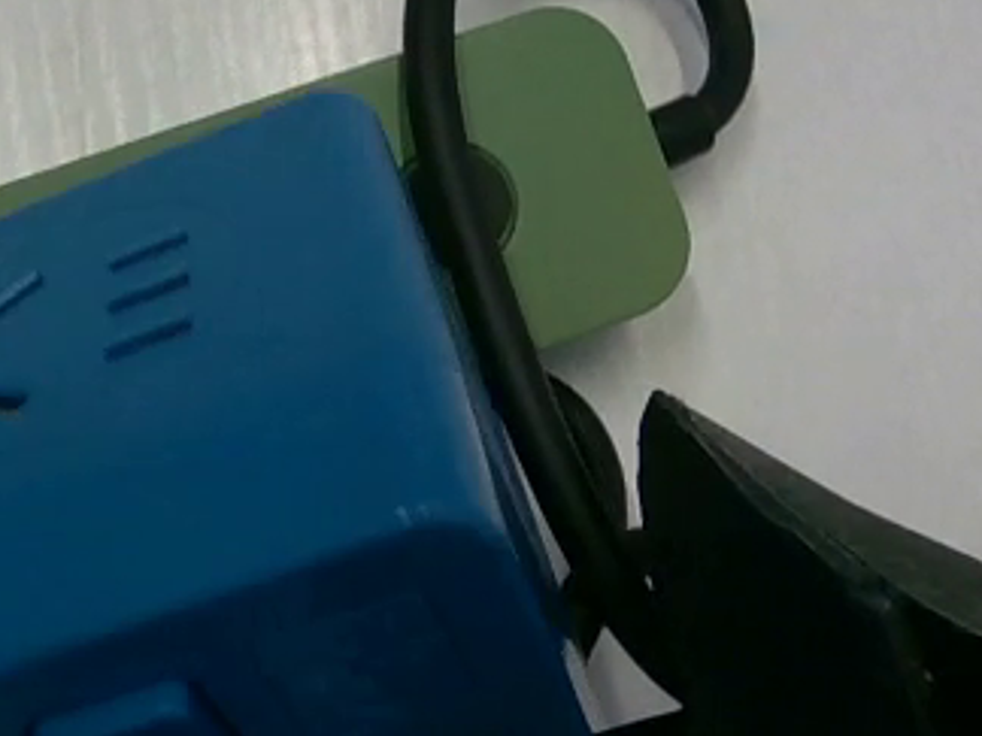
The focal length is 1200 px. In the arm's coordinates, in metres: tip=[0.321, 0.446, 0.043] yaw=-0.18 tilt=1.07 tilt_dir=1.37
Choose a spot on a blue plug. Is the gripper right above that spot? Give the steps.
Blue plug: pixel (174, 607)
Spot straight below the gripper: (290, 429)
Offset right in the image ≈ -0.006 m
Offset up in the image ≈ -0.016 m
Image right, in the arm's axes = (cos(yaw), sin(yaw)) = (cos(-0.18), sin(-0.18)) = (0.984, -0.179)
Image up, in the arm's axes = (-sin(yaw), cos(yaw)) = (0.179, 0.984)
Move = offset right × image right + offset up × image up = -0.006 × (0.984, -0.179) + (-0.016) × (0.179, 0.984) = (-0.009, -0.015) m
New position = tip + move = (0.321, 0.446) + (-0.009, -0.015) = (0.312, 0.431) m
Distance to move = √((-0.009)² + (-0.015)²) = 0.017 m
Lined up (within 0.02 m)? 0.017 < 0.02, so yes
